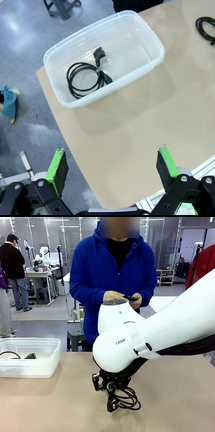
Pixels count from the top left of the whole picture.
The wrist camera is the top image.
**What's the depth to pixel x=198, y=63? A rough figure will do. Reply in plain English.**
The camera sees pixel x=198, y=63 at a depth of 0.50 m.

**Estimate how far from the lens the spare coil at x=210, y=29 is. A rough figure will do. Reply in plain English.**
Looking through the camera, the spare coil at x=210, y=29 is about 0.52 m away.

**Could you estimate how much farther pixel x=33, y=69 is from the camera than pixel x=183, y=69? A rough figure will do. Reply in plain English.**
Pixel x=33, y=69 sits deeper in the scene than pixel x=183, y=69, by 1.16 m.

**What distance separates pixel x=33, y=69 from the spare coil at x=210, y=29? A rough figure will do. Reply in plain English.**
The vector from pixel x=33, y=69 to the spare coil at x=210, y=29 has a length of 1.71 m.

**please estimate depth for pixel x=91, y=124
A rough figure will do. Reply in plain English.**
In camera coordinates, pixel x=91, y=124 has a depth of 0.53 m.

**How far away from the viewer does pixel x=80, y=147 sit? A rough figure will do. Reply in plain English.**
The depth of pixel x=80, y=147 is 0.52 m.

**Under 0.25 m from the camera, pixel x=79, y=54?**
No

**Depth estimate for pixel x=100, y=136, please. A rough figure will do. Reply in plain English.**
The distance from the camera to pixel x=100, y=136 is 0.52 m.

